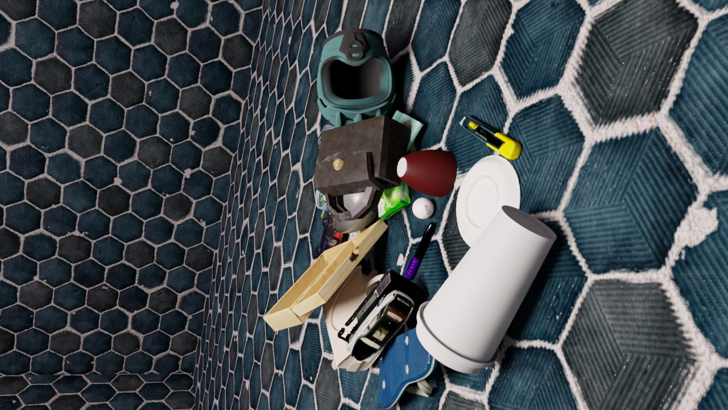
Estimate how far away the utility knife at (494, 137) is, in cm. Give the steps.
Opposite edges: (460, 120), (520, 155)
Physical span parallel to the image plane ≈ 11.3 cm
Apparent span = √((520 - 460)² + (155 - 120)²) = 69 px
Focal length ≈ 520 px
Depth = focal length × physical span / apparent span = 520 × 11.3 / 69 = 85.2 cm
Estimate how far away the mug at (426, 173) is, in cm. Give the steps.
Opposite edges: (396, 172), (456, 172)
Physical span parallel to the image plane ≈ 11.1 cm
Apparent span = 456 - 396 = 60 px
Depth = focal length × physical span / apparent span = 520 × 11.1 / 60 = 96.2 cm
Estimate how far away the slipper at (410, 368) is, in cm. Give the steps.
Opposite edges: (379, 403), (433, 357)
Physical span parallel to the image plane ≈ 12.7 cm
Apparent span = √((433 - 379)² + (403 - 357)²) = 71 px
Depth = focal length × physical span / apparent span = 520 × 12.7 / 71 = 93.0 cm
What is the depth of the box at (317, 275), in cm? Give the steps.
Opposite edges: (377, 220), (276, 331)
Physical span parallel to the image plane ≈ 33.2 cm
Apparent span = √((377 - 276)² + (331 - 220)²) = 150 px
Depth = focal length × physical span / apparent span = 520 × 33.2 / 150 = 115.1 cm
